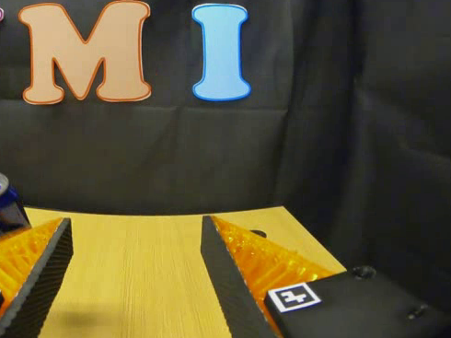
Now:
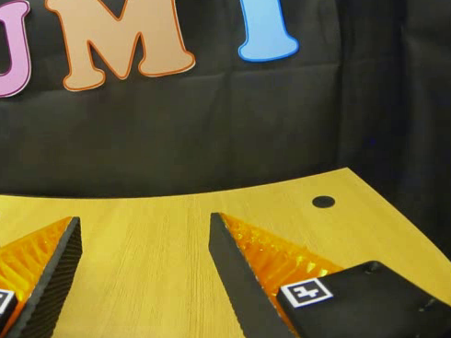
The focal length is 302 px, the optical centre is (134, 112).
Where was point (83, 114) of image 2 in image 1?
[37, 127]
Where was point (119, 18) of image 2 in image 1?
[86, 41]
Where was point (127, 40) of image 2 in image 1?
[90, 62]
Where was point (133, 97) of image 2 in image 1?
[88, 117]
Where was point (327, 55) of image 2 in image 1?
[276, 101]
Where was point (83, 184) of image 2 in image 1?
[27, 194]
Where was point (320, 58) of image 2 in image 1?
[270, 103]
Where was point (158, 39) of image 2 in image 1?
[120, 66]
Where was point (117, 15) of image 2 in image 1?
[84, 37]
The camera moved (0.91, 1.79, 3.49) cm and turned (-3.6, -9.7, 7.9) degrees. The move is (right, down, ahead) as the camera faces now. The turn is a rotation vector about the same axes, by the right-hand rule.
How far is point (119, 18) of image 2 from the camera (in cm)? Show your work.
Same point in image 1: (86, 41)
Lens distortion: too large to triangulate
Depth by eye: about 70.5 cm
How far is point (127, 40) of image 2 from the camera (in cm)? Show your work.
Same point in image 1: (90, 62)
Lens distortion: too large to triangulate
Depth by eye: about 70.9 cm
